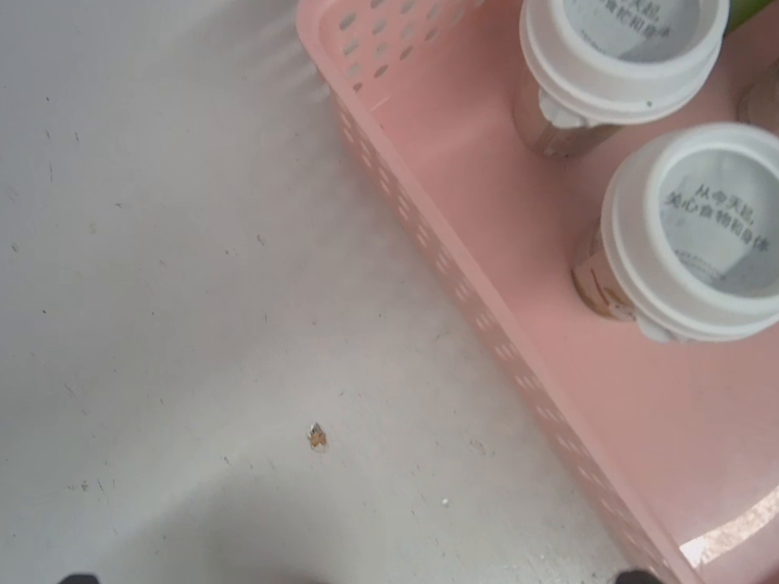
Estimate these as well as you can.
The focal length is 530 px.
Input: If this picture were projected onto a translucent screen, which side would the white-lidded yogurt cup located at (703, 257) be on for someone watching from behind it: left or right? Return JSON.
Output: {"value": "left"}
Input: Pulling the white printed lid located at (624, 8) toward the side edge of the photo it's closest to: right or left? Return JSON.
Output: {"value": "right"}
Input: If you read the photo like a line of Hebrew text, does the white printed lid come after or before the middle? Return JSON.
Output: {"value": "before"}
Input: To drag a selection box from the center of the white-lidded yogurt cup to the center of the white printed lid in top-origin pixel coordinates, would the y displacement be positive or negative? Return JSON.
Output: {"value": "negative"}
